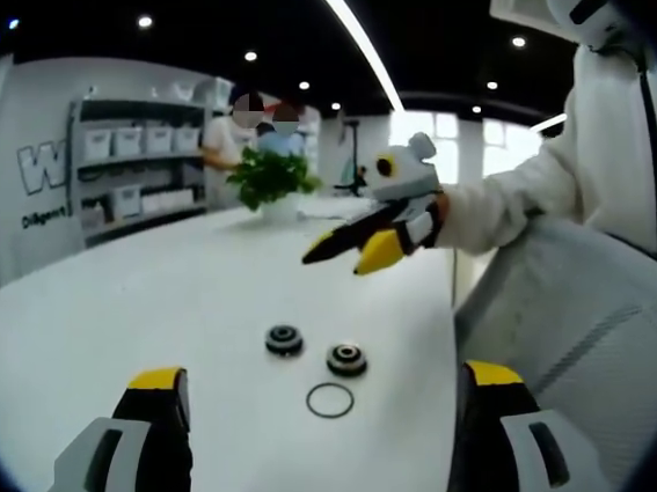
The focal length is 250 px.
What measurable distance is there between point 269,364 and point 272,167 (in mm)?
738

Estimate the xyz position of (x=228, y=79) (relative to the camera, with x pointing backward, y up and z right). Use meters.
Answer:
(-2.820, 2.491, -1.442)

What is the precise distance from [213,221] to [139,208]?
1.51 m

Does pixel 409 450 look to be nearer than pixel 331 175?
Yes

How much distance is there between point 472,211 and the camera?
0.28 metres

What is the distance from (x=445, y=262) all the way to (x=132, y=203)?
244.8 cm

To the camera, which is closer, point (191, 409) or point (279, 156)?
point (191, 409)

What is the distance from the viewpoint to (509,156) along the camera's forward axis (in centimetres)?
399.1

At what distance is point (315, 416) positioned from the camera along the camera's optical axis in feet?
0.59

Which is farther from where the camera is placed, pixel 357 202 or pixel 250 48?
pixel 250 48

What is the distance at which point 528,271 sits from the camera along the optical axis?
0.24 metres

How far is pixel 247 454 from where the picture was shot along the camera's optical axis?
134 mm

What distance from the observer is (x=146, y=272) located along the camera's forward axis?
466 mm

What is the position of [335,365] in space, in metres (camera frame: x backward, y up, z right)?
(-0.227, -0.120, 0.008)

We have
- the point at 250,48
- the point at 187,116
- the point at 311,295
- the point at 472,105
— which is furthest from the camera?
the point at 472,105

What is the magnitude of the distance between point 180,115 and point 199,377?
9.443ft

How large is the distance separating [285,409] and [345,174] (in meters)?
2.23

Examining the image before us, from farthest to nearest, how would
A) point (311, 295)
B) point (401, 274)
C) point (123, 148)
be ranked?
1. point (123, 148)
2. point (401, 274)
3. point (311, 295)

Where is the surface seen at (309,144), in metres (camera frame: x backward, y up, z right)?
(-4.749, 2.094, -0.368)

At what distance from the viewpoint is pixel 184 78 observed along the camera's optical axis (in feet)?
7.24

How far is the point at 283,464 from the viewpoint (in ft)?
0.42

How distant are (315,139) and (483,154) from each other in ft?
11.90

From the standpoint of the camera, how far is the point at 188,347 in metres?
0.25
